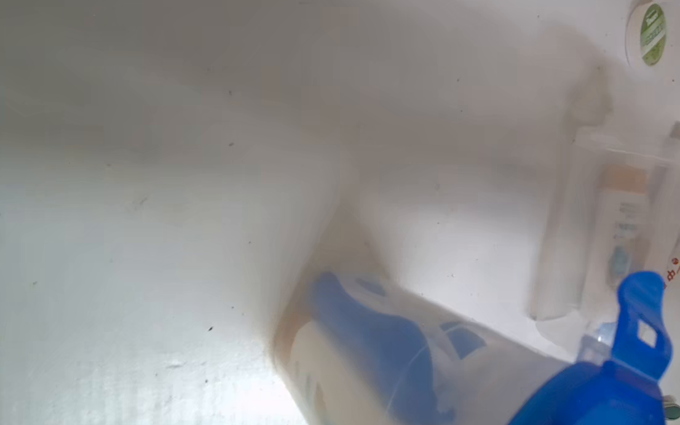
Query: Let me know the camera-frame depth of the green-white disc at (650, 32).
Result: 286 mm.
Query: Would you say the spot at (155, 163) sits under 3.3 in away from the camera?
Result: No.
